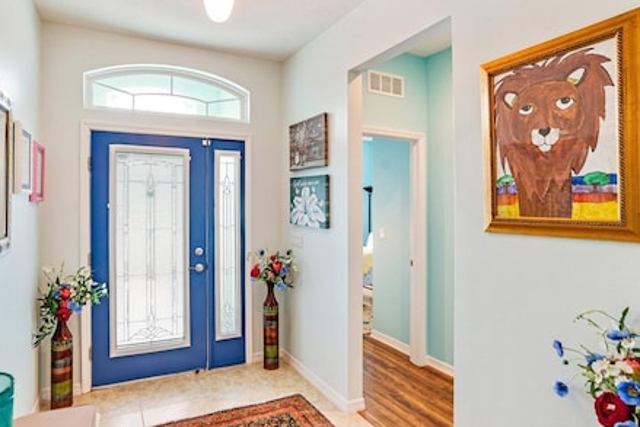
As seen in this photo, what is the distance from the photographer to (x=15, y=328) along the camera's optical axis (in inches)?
85.2

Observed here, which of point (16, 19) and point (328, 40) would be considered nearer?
point (16, 19)

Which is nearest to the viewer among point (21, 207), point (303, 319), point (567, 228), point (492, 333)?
point (567, 228)

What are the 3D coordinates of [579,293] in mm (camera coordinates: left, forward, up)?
(-956, 1516, -295)

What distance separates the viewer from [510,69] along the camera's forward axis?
172 cm

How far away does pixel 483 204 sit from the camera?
1.88 meters

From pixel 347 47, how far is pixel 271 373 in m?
2.77

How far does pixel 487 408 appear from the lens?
1869 millimetres

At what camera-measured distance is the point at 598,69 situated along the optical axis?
1.42m

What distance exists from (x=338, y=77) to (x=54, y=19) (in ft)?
7.19

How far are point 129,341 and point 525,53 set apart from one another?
3417mm

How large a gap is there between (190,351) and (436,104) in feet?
10.4

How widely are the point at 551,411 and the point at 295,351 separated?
7.86ft

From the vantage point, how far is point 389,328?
171 inches

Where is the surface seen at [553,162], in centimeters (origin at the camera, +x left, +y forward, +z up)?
(-89, 156, 20)

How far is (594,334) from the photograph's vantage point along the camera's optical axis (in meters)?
1.47

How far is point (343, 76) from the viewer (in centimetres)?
290

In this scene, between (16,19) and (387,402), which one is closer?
(16,19)

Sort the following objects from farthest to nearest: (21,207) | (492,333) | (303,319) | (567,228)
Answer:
1. (303,319)
2. (21,207)
3. (492,333)
4. (567,228)

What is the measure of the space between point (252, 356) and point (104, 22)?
309cm

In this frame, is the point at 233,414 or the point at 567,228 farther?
the point at 233,414

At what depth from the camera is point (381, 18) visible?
2526 millimetres

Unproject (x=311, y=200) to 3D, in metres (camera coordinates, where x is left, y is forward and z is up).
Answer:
(0.08, 3.27, 0.11)
